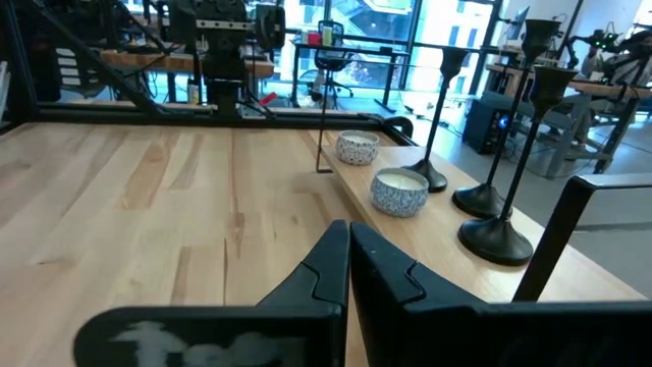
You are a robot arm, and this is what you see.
Is the blue-patterned round candle cup @ (399, 187) small enough across to fit a 1 inch opening? Return a boolean. -> False
Estimate depth: the small round patterned bowl @ (359, 143). -> That's 18.2 inches.
